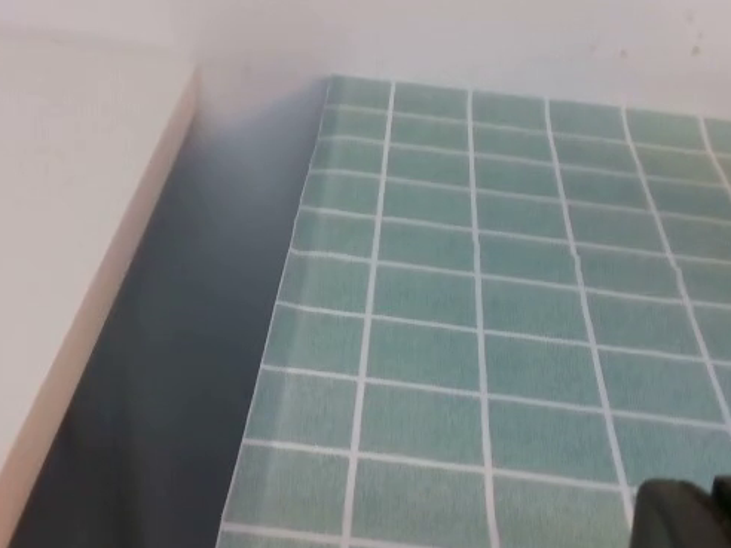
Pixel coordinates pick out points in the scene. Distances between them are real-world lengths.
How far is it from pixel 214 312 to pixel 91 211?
0.247 m

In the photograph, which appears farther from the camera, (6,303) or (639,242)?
(639,242)

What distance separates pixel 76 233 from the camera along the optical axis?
16.20 inches

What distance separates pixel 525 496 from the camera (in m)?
0.305

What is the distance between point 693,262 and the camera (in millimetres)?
439

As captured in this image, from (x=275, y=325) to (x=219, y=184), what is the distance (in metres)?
0.268

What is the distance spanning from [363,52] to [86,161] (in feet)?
0.613

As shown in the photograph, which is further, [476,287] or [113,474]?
[113,474]

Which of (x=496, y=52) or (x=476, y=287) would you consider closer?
(x=476, y=287)

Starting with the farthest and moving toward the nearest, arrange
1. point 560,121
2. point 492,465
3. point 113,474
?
point 113,474 > point 560,121 > point 492,465

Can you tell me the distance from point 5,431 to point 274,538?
0.351 ft

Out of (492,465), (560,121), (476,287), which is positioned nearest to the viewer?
(492,465)

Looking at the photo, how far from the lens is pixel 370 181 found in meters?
0.466

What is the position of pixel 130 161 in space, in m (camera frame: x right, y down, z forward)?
(-0.122, -0.058, 0.467)

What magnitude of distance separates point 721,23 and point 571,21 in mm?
86

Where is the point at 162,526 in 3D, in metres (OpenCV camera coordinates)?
(-0.179, 0.223, 0.782)

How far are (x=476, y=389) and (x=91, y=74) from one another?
32.5cm

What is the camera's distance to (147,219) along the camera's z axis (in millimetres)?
465

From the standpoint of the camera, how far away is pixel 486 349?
1.201 ft

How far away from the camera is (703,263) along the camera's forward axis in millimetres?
438

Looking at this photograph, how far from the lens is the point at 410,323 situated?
37.5 centimetres

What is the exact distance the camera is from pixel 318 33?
55.2 cm

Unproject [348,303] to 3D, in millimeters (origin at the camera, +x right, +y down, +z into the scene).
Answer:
(-7, 13, 381)
